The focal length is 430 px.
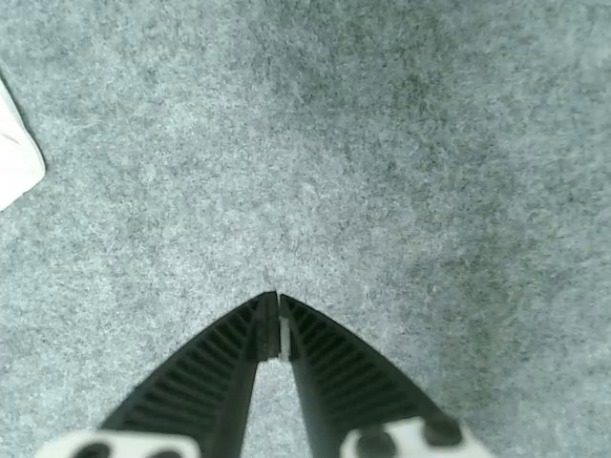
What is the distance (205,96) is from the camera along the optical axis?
168 millimetres

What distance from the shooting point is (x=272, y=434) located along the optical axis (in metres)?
0.250

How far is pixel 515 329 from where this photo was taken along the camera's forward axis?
21.8 cm

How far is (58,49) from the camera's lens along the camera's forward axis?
16.0 centimetres

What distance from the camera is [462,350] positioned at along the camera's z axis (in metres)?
0.225

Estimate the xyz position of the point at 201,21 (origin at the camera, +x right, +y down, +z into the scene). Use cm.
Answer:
(-3.5, -7.5, 16.0)

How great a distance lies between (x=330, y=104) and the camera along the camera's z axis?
0.172m

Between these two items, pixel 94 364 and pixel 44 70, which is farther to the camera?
pixel 94 364

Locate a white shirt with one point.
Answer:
(14, 157)

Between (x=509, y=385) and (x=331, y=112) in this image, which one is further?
(x=509, y=385)

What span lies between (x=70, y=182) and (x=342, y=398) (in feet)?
0.490

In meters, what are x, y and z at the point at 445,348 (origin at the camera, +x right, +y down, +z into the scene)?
(0.076, 0.064, 0.225)

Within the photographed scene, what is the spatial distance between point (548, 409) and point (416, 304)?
115mm

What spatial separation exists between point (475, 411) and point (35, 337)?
0.242 m

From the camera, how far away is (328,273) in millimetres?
204

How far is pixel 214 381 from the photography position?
3.65 inches

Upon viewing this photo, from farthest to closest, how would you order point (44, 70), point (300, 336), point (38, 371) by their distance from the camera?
point (38, 371)
point (44, 70)
point (300, 336)

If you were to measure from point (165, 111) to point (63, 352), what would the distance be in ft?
0.469
